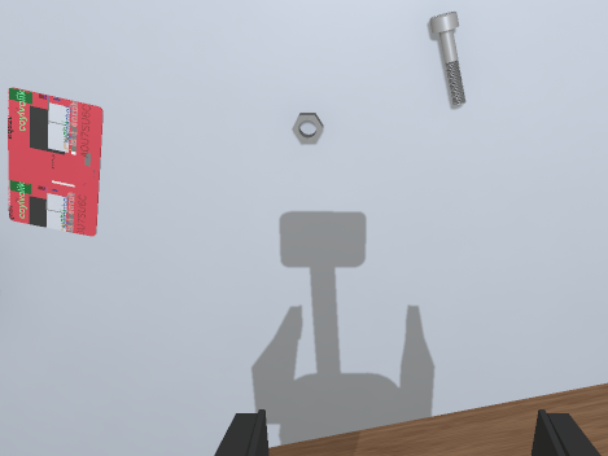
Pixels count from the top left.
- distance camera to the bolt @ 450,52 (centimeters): 28.6
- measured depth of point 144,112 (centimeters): 32.5
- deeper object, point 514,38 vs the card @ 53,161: card @ 53,161
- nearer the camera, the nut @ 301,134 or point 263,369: nut @ 301,134
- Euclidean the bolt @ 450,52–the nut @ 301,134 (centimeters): 9.7
